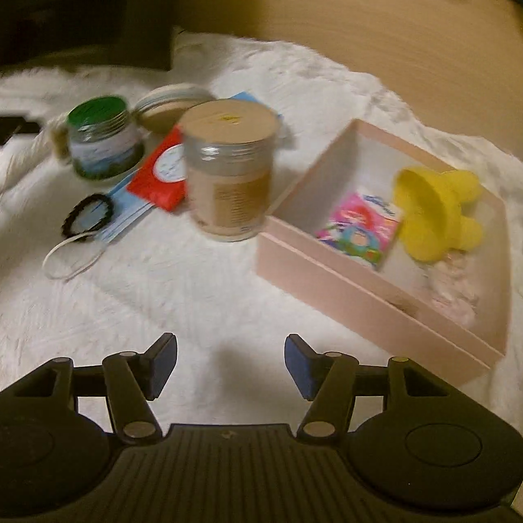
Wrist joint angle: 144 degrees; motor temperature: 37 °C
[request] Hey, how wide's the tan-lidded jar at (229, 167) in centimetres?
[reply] 7.0 centimeters
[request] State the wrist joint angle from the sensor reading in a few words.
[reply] 144 degrees
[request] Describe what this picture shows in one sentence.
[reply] A black two-fingered gripper is over a white cloth with jars, a red packet, a blue face mask and a dark hair tie, next to a pale pink box holding a yellow plastic object and a colourful packet.
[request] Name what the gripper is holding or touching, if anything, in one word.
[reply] Nothing
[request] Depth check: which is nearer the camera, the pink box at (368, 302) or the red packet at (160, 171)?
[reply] The pink box
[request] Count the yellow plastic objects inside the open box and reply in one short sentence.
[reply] There is one yellow plastic object in the box.
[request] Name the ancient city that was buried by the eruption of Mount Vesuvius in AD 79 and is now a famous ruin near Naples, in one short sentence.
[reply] The city was Pompeii.
